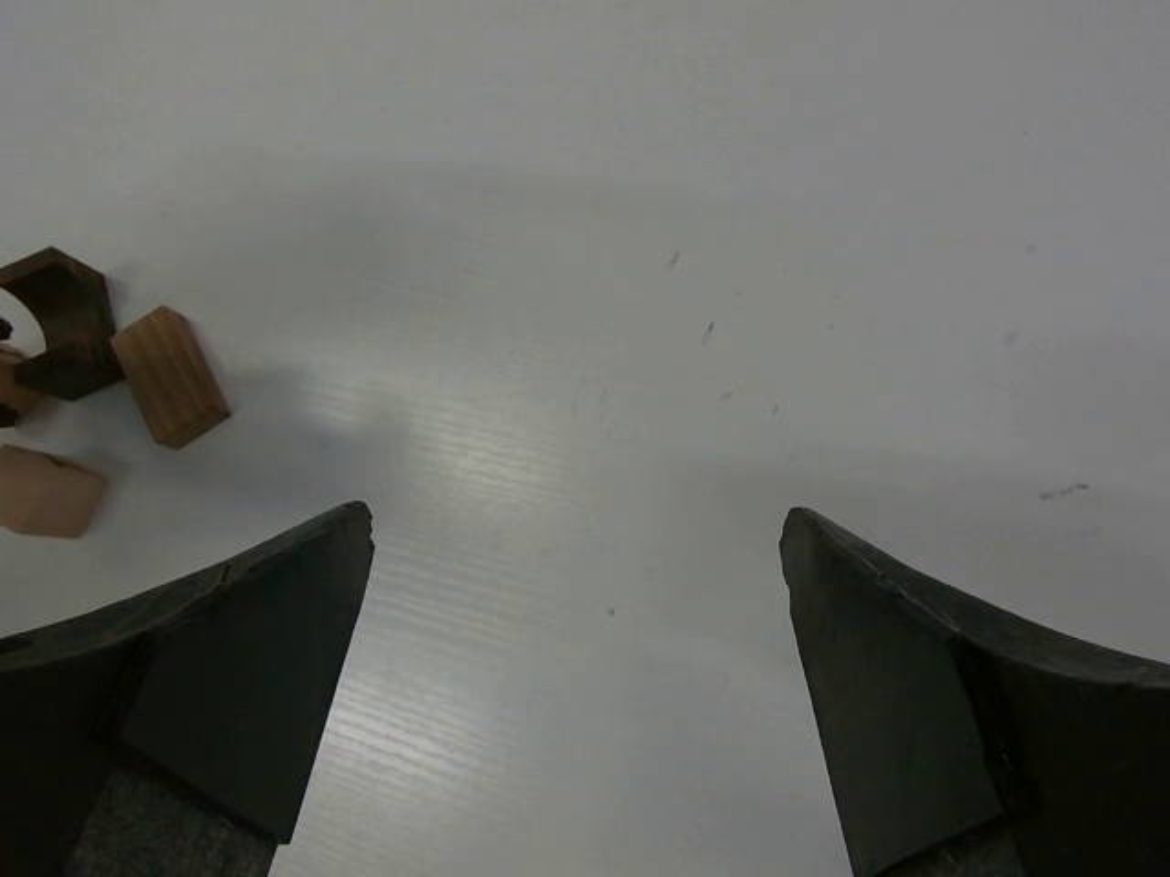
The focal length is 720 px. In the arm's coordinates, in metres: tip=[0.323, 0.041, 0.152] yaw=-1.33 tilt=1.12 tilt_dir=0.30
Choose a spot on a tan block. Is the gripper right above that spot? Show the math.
Tan block: pixel (50, 494)
Where the gripper would land: (638, 566)
Gap right in the image ≈ -0.244 m
Gap up in the image ≈ 0.030 m
Image right, in the arm's axes = (cos(yaw), sin(yaw)) = (cos(-1.33), sin(-1.33)) = (0.238, -0.971)
Image up, in the arm's axes = (-sin(yaw), cos(yaw)) = (0.971, 0.238)
Move = gap right * image right + gap up * image up = -0.244 * (0.238, -0.971) + 0.030 * (0.971, 0.238) = (-0.029, 0.244) m
Target = tip + move = (0.323, 0.041) + (-0.029, 0.244) = (0.294, 0.285) m
Length of the move = sqrt((-0.029)^2 + 0.244^2) = 0.246 m
Lined up (within 0.02 m)? 0.246 >= 0.02, so no
